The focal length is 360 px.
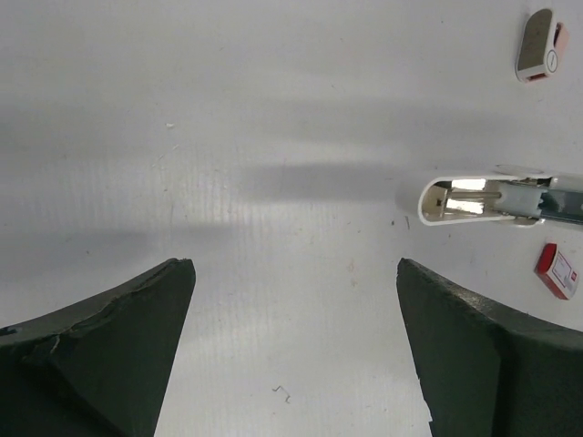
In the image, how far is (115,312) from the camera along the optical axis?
0.291ft

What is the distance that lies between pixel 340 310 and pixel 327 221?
0.231 ft

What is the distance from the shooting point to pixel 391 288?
0.298 meters

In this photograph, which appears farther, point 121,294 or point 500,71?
point 500,71

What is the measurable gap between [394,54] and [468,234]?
0.180 meters

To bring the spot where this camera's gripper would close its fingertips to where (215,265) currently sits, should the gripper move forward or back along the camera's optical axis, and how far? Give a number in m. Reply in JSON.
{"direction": "forward", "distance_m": 0.076}

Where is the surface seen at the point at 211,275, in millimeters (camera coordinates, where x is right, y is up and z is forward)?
(-50, -33, 224)

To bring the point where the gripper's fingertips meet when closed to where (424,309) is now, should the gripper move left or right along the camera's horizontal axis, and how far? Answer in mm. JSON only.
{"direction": "right", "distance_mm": 44}

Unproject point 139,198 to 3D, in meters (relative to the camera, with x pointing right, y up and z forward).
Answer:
(-0.086, 0.014, 0.201)

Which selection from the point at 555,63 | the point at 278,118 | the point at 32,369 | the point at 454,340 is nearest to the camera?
the point at 32,369

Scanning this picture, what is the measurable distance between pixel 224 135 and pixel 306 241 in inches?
3.62

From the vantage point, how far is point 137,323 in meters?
0.100

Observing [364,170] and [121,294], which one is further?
[364,170]

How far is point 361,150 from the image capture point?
272 millimetres

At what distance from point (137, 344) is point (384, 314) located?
235 mm

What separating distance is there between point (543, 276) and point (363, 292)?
0.838 ft

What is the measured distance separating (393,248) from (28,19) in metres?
0.274

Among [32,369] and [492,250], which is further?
[492,250]

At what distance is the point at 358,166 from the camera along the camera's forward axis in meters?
0.272

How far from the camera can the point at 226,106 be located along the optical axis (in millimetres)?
220

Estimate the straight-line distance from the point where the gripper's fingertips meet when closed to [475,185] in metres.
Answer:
0.094

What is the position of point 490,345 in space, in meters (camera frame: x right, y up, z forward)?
(0.043, -0.027, 0.077)

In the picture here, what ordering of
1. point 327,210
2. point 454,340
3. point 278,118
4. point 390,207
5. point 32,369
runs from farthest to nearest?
1. point 390,207
2. point 327,210
3. point 278,118
4. point 454,340
5. point 32,369

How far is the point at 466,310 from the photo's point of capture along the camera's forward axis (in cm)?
8.9

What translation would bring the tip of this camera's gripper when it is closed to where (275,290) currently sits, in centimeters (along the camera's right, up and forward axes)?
(-1.1, -2.9, 9.7)

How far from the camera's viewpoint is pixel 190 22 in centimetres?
20.7

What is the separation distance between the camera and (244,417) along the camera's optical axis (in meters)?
0.243
